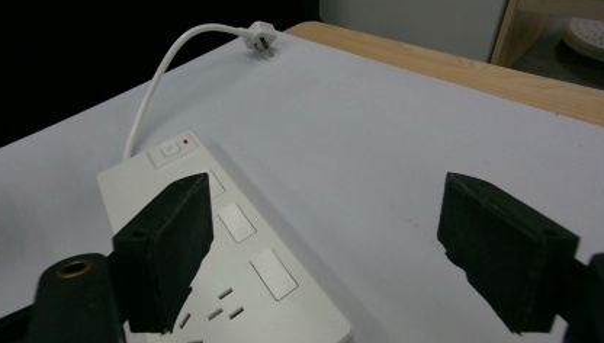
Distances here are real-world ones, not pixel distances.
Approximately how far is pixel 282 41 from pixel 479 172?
32.2 centimetres

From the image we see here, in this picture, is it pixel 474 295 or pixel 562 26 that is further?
pixel 562 26

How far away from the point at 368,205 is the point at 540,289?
0.520 ft

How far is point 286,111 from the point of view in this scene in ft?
1.053

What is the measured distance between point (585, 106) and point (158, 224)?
0.387 m

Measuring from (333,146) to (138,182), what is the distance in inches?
6.23

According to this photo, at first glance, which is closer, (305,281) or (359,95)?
(305,281)

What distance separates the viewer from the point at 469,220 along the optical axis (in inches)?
3.36

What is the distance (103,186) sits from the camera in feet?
0.782

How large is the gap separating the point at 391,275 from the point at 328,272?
0.121 feet

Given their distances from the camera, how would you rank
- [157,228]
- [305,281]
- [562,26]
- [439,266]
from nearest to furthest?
[157,228]
[305,281]
[439,266]
[562,26]

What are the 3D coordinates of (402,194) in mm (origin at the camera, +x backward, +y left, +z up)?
(-229, -73, -16)

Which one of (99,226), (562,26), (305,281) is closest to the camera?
(305,281)

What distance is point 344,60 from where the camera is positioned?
1.255ft

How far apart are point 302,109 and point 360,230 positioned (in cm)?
15.4

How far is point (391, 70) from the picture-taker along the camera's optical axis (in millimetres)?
353

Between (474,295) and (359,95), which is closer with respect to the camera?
(474,295)

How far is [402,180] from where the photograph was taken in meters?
0.237

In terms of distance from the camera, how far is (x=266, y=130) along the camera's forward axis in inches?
11.93

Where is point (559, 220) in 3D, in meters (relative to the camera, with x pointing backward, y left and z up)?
(-0.198, -0.162, -0.031)

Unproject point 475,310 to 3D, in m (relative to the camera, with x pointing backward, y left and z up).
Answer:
(-0.168, -0.092, -0.074)

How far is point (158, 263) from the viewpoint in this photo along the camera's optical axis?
66mm

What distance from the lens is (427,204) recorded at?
22.0 cm
